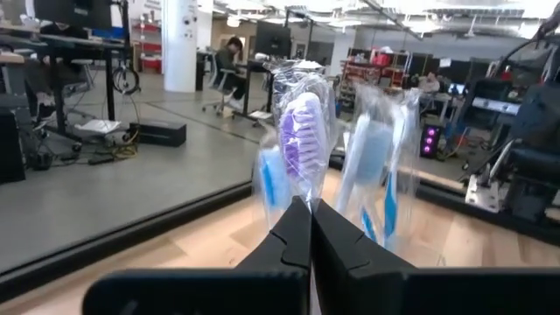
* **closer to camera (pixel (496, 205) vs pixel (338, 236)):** pixel (338, 236)
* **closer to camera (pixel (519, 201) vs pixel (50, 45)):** pixel (519, 201)
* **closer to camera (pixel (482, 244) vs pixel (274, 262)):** pixel (274, 262)
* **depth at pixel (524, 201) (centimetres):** 45
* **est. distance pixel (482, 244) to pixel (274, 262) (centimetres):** 50
